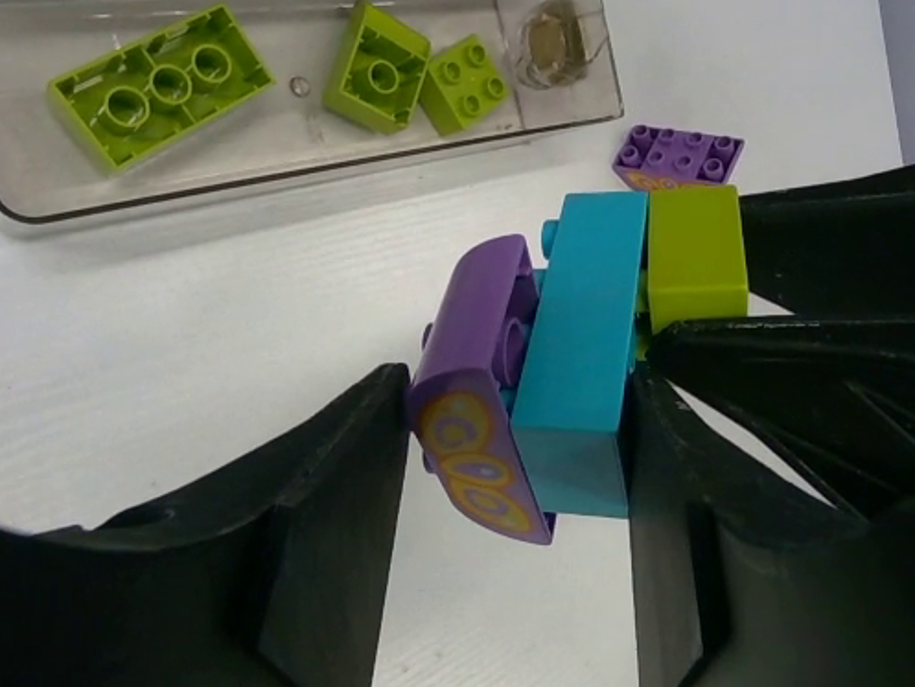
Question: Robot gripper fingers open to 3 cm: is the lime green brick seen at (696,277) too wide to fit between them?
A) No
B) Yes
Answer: A

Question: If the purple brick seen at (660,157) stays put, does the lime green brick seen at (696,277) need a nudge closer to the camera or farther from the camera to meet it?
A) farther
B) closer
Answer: A

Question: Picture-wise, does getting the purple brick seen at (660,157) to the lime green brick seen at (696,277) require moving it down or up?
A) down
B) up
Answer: A

